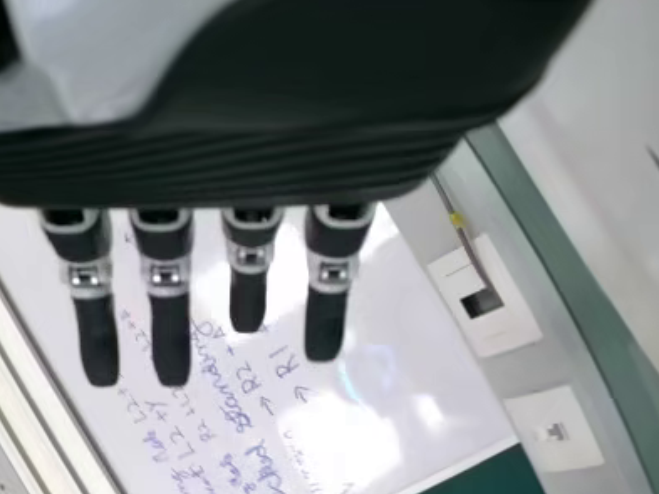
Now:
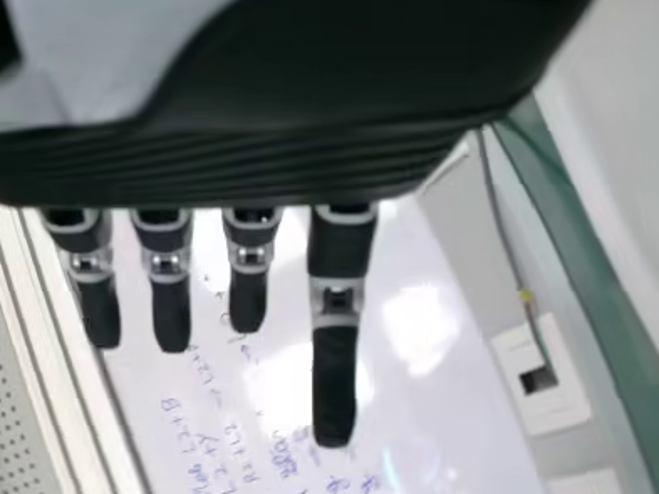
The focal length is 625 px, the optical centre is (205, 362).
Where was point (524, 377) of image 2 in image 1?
[466, 301]
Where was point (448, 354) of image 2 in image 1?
[386, 286]
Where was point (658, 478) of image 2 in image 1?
[616, 389]
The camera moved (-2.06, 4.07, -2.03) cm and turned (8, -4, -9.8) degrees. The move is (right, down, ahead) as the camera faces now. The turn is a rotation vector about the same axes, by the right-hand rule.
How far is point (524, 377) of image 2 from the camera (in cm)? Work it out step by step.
In image 1: (466, 301)
Lens distortion: too large to triangulate
Estimated depth: about 45.6 cm
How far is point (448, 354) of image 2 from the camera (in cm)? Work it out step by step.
In image 1: (386, 286)
Lens distortion: too large to triangulate
Estimated depth: about 48.9 cm
